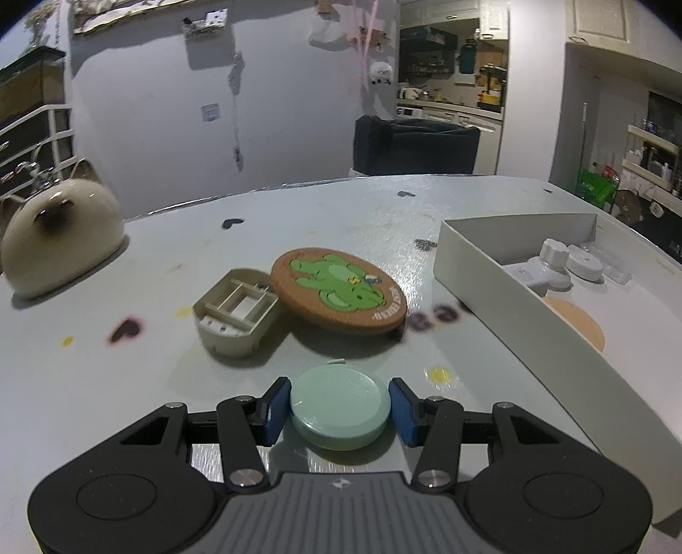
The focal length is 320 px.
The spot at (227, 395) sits 16 cm from the camera.
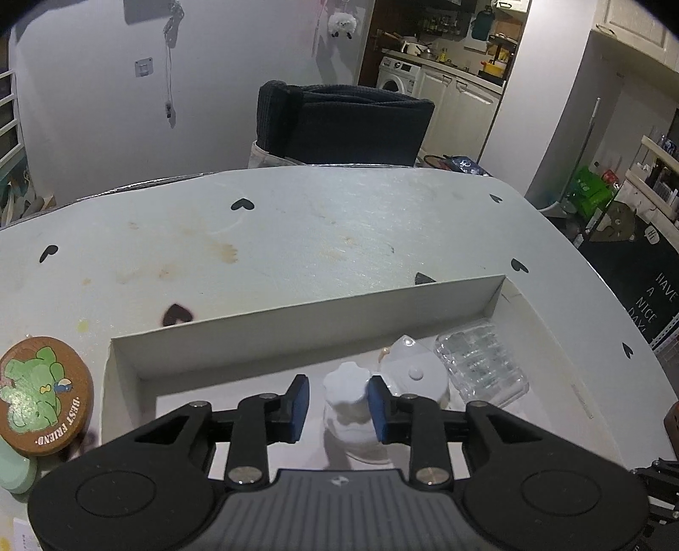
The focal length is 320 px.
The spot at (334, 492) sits 6 cm from the camera.
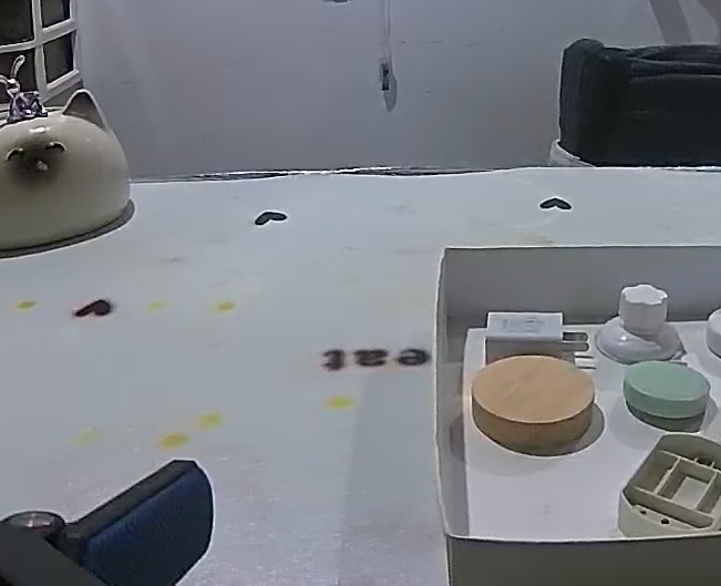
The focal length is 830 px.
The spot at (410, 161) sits 142 cm from the camera.
